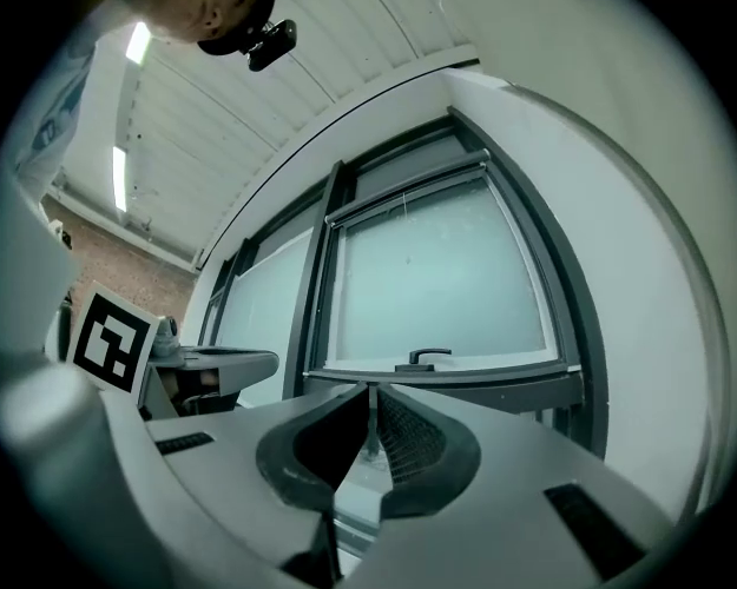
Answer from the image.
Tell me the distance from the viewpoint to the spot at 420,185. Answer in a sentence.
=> It's roughly 0.679 metres from the lens.
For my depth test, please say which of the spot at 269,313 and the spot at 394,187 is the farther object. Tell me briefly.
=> Probably the spot at 269,313.
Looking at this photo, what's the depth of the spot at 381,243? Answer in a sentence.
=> I'd estimate 0.784 metres.
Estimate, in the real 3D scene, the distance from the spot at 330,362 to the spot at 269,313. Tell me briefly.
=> Just about 0.664 metres.
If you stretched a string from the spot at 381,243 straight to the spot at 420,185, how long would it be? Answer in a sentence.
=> I get 0.308 metres.
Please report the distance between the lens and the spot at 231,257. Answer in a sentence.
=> That's 2.447 metres.
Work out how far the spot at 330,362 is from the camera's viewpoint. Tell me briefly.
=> 0.677 metres, roughly.
